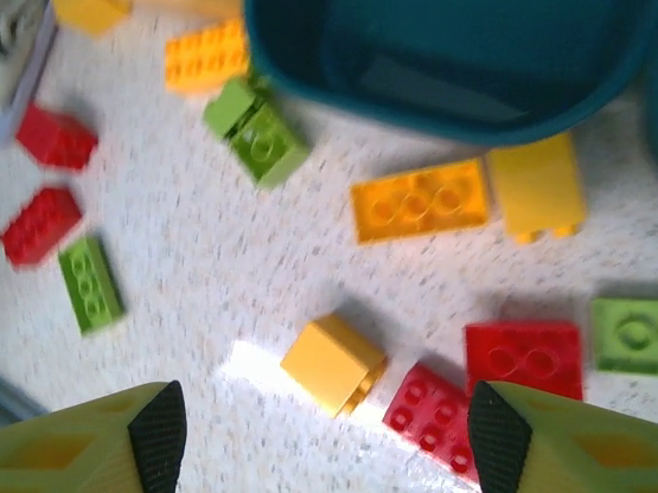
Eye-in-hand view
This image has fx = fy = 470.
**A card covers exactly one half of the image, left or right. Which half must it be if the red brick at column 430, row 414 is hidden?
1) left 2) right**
2) right

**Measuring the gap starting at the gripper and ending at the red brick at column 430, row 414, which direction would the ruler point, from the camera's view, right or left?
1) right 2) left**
1) right

